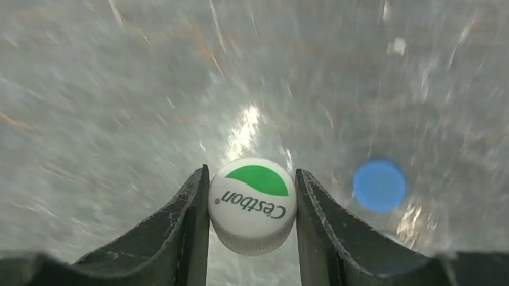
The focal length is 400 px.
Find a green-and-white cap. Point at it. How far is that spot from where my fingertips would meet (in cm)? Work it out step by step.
Where the fingertips would meet: at (255, 179), depth: about 14.9 cm
Green-and-white cap: at (252, 203), depth: about 13.2 cm
Forward = object depth - fingertip depth = 13.2 - 14.9 = -1.7 cm
Right of the fingertips: about -0.1 cm
Down from the fingertips: about 0.5 cm
Straight-line distance = sqrt(forward^2 + right^2 + down^2) = sqrt((-1.7)^2 + (-0.1)^2 + 0.5^2) = 1.8 cm
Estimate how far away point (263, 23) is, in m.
0.288
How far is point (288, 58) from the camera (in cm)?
28.2
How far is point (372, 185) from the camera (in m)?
0.255
